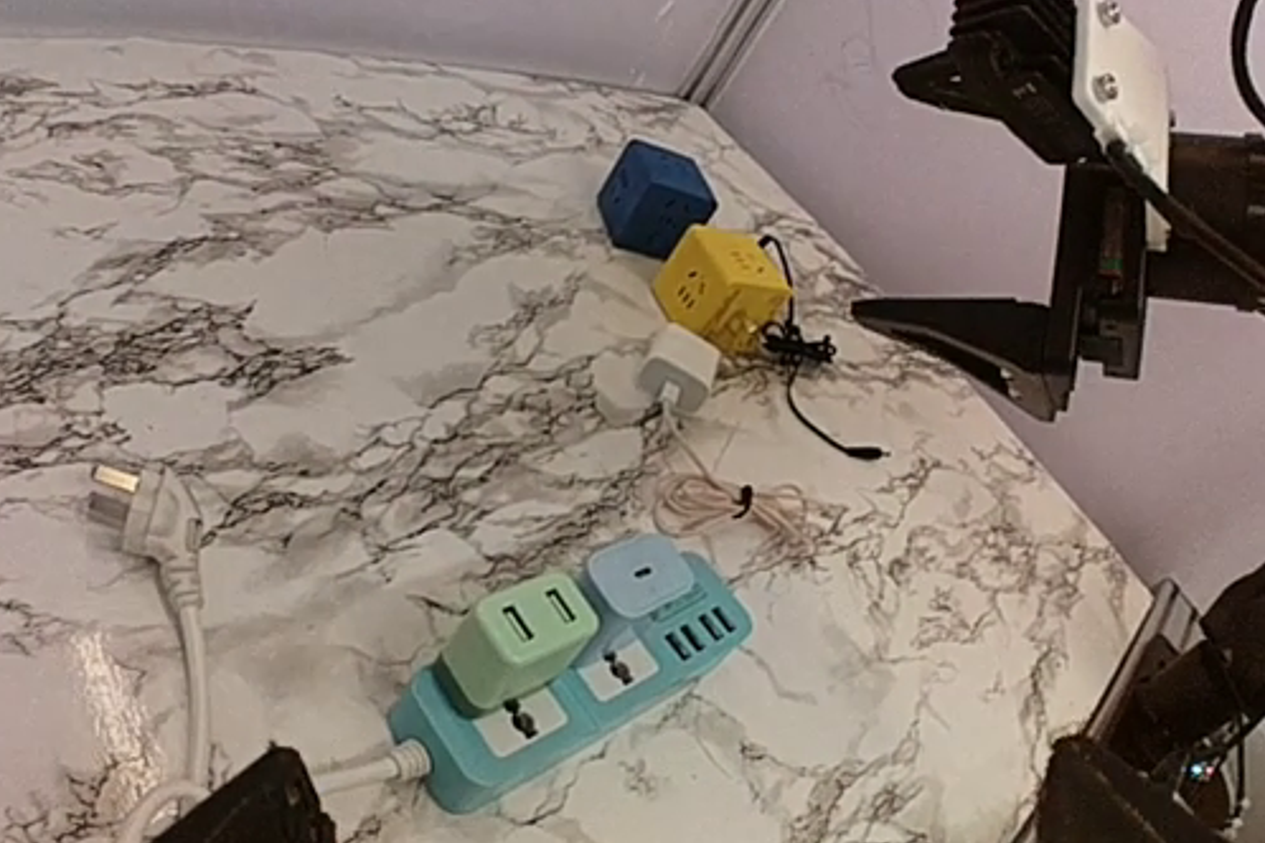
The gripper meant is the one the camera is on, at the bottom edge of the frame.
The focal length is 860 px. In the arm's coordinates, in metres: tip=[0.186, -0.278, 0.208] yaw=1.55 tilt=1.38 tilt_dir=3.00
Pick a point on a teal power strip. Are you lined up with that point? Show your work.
Teal power strip: pixel (506, 747)
Spot straight below the gripper: below the image
Offset right in the image: about 0.032 m
Offset up in the image: about 0.089 m
Image right, in the arm's axes = (cos(yaw), sin(yaw)) = (cos(1.55), sin(1.55)) = (0.021, 1.000)
Image up, in the arm's axes = (-sin(yaw), cos(yaw)) = (-1.000, 0.021)
Move = offset right * image right + offset up * image up = 0.032 * (0.021, 1.000) + 0.089 * (-1.000, 0.021) = (-0.088, 0.034) m
New position = tip + move = (0.186, -0.278) + (-0.088, 0.034) = (0.098, -0.244) m
Length of the move = sqrt((-0.088)^2 + 0.034^2) = 0.094 m
Lined up (within 0.02 m)? 0.094 >= 0.02, so no
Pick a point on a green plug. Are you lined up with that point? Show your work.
Green plug: pixel (529, 630)
Spot straight below the gripper: below the image
Offset right in the image: about 0.021 m
Offset up in the image: about 0.108 m
Image right, in the arm's axes = (cos(yaw), sin(yaw)) = (cos(1.55), sin(1.55)) = (0.021, 1.000)
Image up, in the arm's axes = (-sin(yaw), cos(yaw)) = (-1.000, 0.021)
Move = offset right * image right + offset up * image up = 0.021 * (0.021, 1.000) + 0.108 * (-1.000, 0.021) = (-0.108, 0.023) m
New position = tip + move = (0.186, -0.278) + (-0.108, 0.023) = (0.078, -0.255) m
Length of the move = sqrt((-0.108)^2 + 0.023^2) = 0.110 m
Lined up (within 0.02 m)? 0.110 >= 0.02, so no
